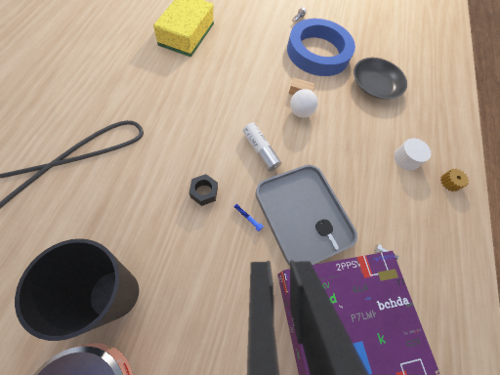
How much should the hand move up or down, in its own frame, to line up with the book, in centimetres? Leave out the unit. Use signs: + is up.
-10.6
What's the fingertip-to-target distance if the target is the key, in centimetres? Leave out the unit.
23.8
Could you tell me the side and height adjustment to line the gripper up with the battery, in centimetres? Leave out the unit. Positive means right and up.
[-0.1, +6.4]
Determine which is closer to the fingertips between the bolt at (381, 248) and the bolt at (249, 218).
bolt at (249, 218)
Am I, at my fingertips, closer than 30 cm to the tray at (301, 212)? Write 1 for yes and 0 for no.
1
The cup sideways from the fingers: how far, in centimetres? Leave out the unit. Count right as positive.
-18.1
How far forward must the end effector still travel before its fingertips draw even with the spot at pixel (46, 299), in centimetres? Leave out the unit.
9.9
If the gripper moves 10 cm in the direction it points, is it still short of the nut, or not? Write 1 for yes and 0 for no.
1
